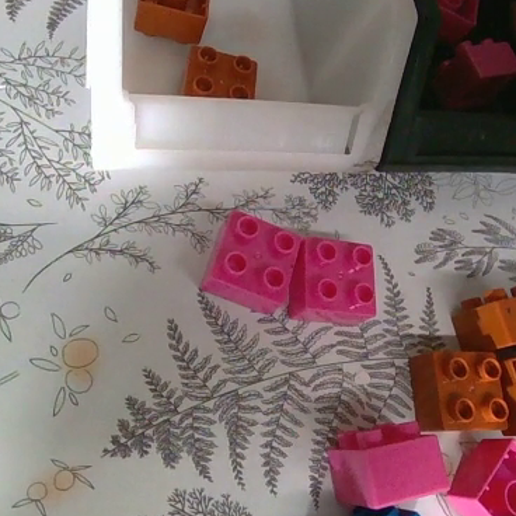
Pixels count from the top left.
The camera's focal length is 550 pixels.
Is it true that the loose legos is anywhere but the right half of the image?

No

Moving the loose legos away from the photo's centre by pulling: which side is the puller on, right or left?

Right

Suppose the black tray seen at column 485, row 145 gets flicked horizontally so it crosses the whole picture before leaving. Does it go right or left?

Left

